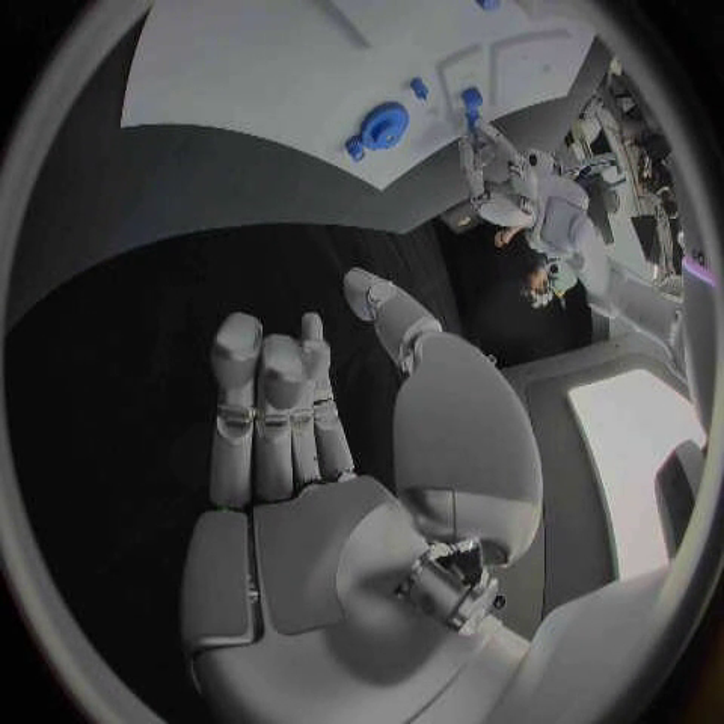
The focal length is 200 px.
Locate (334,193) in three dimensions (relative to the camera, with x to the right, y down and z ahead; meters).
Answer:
(-0.036, -0.226, 0.301)

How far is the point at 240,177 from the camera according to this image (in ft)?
0.55

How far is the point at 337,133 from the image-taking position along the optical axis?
0.566 ft

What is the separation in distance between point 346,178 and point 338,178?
15 millimetres

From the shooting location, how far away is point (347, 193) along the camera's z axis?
12.56 inches

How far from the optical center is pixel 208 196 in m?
0.16

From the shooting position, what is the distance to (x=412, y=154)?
267mm

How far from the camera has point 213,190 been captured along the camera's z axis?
159mm

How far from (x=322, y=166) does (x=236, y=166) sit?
118 millimetres

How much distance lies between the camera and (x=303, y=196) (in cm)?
26.9

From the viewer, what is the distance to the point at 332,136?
0.17m

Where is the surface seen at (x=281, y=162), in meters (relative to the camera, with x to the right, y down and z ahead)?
(-0.085, -0.183, 0.183)

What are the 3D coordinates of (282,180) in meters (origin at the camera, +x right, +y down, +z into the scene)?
(-0.092, -0.184, 0.211)

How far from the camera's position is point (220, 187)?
0.16m
